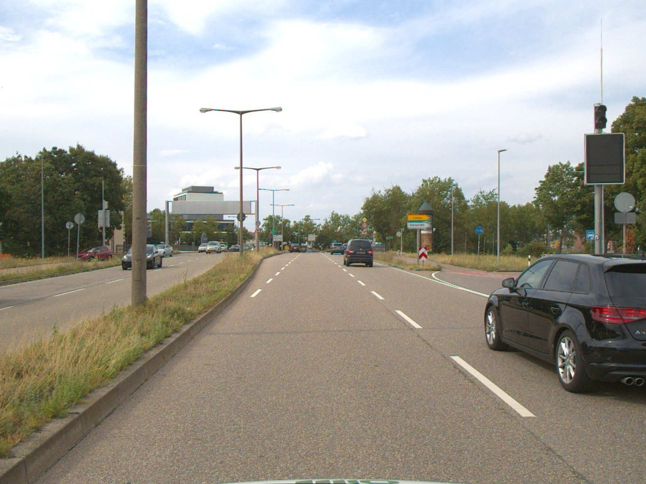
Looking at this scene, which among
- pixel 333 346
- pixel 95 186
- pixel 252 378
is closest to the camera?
pixel 252 378

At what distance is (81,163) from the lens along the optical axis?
75.5 m

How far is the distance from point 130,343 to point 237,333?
3.80 meters

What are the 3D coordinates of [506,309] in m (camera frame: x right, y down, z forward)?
(2.56, 0.90, 9.12)

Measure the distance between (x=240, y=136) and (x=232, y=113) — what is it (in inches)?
66.9

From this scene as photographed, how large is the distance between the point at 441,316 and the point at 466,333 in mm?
2564

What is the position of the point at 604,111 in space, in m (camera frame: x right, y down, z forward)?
(9.76, -4.33, 22.76)

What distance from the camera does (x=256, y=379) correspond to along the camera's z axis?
23.4ft

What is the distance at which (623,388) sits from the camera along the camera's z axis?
6061 millimetres

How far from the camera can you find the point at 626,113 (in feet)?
139

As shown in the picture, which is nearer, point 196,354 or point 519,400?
point 519,400

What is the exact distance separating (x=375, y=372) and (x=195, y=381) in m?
2.10

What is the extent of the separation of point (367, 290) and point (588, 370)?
46.3 ft

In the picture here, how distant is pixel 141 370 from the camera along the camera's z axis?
22.0 feet

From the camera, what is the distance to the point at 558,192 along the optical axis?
80271mm

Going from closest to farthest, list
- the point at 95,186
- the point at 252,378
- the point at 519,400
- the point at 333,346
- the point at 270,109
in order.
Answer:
1. the point at 519,400
2. the point at 252,378
3. the point at 333,346
4. the point at 270,109
5. the point at 95,186

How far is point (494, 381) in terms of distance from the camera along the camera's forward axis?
23.6 ft

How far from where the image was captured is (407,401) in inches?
252

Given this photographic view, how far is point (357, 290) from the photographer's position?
20375 mm

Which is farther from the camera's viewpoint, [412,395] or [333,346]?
[333,346]

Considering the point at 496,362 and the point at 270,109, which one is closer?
the point at 496,362

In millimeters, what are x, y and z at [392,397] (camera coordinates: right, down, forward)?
(680, 1462, 6426)

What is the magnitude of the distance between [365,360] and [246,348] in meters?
1.80
